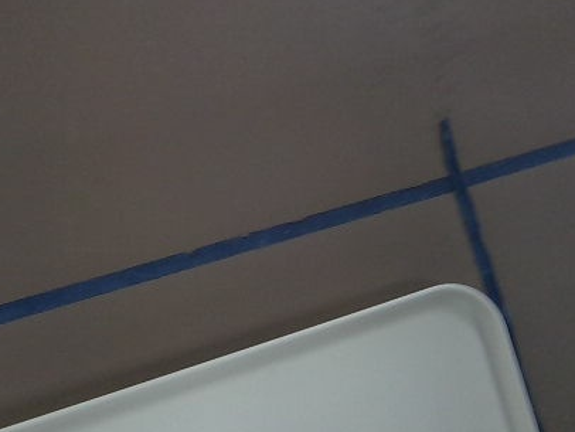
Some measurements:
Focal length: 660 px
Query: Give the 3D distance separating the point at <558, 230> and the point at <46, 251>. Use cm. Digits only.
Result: 30.2
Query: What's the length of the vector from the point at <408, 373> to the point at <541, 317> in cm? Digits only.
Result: 9.2
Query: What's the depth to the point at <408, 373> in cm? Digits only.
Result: 37.2
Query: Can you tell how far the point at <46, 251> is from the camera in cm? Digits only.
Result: 34.9
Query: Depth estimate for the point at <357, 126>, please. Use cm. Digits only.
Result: 39.6
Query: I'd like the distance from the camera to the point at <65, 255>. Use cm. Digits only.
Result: 35.0
